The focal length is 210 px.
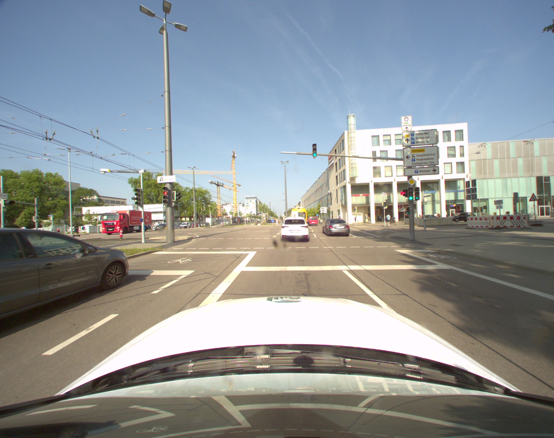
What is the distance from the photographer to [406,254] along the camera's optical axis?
8285 millimetres

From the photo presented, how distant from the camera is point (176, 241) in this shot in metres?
14.2

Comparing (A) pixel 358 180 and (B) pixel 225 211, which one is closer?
(A) pixel 358 180

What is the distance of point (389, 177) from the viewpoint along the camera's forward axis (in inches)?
1829

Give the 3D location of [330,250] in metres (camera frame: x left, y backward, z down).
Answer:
(-2.31, -9.58, 1.47)

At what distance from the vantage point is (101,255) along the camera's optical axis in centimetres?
440

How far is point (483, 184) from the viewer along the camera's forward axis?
47994 mm

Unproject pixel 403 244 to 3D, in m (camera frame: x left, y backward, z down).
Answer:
(-6.63, -11.19, 1.43)

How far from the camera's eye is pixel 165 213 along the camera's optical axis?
237ft

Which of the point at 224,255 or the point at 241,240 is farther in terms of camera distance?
the point at 241,240

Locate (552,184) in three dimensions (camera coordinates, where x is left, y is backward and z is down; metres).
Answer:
(-61.44, -46.81, -7.53)

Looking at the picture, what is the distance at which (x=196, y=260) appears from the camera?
7788 mm

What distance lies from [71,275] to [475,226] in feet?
84.5

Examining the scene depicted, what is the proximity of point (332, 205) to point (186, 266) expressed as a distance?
5854 cm

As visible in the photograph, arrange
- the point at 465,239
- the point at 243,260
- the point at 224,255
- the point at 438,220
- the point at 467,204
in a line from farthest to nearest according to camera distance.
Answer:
the point at 467,204 → the point at 438,220 → the point at 465,239 → the point at 224,255 → the point at 243,260

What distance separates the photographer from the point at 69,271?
3683 millimetres

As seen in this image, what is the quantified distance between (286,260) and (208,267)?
2657 mm

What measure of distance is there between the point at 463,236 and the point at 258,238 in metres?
13.2

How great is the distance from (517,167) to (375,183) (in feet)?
106

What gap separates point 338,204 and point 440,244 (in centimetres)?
4481

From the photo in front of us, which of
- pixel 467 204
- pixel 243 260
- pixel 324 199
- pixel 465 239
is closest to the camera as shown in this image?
pixel 243 260

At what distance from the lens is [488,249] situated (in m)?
8.53

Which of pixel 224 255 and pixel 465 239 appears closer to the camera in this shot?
pixel 224 255
